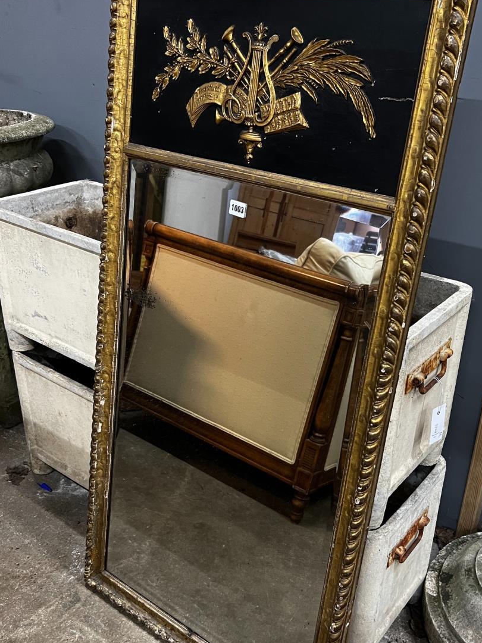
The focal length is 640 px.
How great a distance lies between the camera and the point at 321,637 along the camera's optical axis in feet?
4.63

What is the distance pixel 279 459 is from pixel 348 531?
0.23 meters

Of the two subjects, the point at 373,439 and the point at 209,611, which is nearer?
the point at 373,439

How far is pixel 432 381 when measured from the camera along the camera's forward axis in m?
1.49

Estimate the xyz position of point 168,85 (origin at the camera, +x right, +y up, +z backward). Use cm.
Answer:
(-15, 51, -140)

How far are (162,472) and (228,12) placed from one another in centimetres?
111

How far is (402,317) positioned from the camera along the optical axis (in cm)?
119

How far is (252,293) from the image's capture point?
4.70 ft

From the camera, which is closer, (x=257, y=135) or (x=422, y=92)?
(x=422, y=92)

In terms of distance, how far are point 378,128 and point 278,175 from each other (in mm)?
226

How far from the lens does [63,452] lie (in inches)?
85.9

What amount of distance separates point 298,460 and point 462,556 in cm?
75

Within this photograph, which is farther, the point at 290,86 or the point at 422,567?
the point at 422,567

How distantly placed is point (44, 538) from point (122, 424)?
2.09ft

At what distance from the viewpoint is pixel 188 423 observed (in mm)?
1635

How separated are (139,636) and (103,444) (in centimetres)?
55

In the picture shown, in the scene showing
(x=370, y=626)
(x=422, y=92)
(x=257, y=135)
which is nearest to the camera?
(x=422, y=92)

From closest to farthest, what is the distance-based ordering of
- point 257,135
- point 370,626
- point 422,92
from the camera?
point 422,92, point 257,135, point 370,626

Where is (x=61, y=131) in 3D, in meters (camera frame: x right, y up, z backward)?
(-0.72, 0.76, -2.63)

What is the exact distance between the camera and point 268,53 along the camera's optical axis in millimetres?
1233

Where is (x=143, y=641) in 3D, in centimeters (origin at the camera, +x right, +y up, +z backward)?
(-27, -88, -175)

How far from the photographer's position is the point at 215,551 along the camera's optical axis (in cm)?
164

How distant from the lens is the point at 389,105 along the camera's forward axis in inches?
43.8
